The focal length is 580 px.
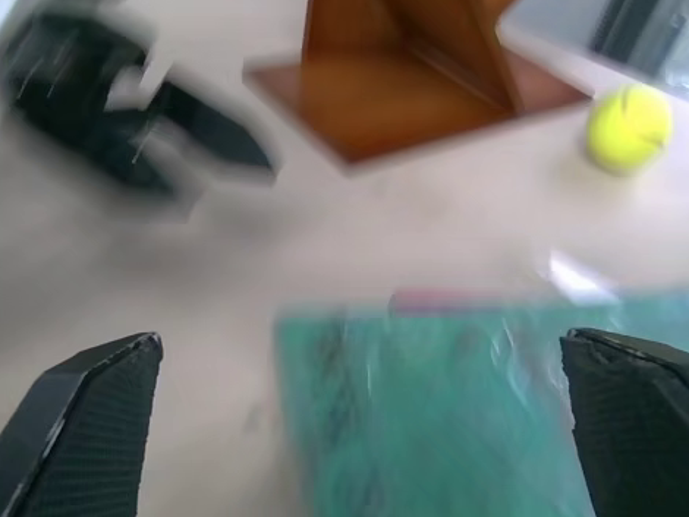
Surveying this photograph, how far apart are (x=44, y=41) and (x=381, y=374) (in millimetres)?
191

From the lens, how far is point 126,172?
0.244m

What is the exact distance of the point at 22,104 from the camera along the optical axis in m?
0.227

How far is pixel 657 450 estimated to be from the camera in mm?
73

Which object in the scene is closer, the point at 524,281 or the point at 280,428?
the point at 280,428

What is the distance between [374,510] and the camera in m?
0.194

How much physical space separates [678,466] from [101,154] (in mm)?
233

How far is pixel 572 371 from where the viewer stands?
10.0 cm

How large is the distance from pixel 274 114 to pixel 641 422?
39.1 centimetres

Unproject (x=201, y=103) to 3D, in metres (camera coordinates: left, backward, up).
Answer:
(0.070, -0.279, 0.075)

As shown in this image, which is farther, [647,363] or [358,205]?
[358,205]

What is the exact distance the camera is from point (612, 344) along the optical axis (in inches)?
3.52

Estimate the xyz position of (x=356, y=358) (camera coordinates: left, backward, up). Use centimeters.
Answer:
(-0.5, -23.8, -4.2)

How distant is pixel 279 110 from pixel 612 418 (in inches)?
15.36

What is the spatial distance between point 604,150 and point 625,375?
1.340 ft

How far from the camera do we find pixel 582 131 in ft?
1.623

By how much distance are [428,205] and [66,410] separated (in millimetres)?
335

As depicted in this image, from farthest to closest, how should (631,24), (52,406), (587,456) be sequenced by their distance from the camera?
(631,24), (587,456), (52,406)

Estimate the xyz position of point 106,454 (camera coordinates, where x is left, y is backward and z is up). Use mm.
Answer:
(32, -74, -27)

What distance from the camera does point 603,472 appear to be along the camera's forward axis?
0.282 ft

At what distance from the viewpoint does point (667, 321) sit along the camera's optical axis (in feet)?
0.942

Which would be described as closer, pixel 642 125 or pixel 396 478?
pixel 396 478

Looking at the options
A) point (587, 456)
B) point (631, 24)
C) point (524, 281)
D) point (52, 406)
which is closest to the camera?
point (52, 406)
